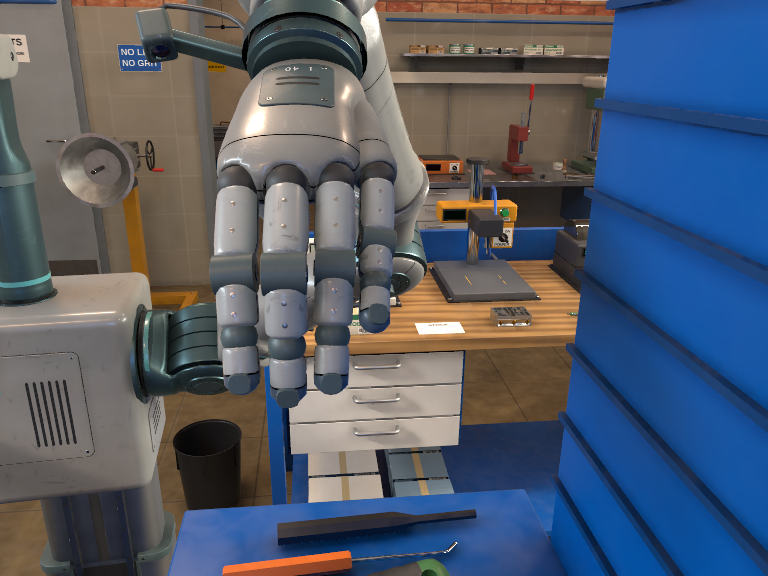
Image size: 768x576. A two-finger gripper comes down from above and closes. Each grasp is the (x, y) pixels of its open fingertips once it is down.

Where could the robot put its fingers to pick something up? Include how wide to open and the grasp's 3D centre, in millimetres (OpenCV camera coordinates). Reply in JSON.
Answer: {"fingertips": [[366, 510], [366, 556]], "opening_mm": 40, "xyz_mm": [-11, 158, 407]}

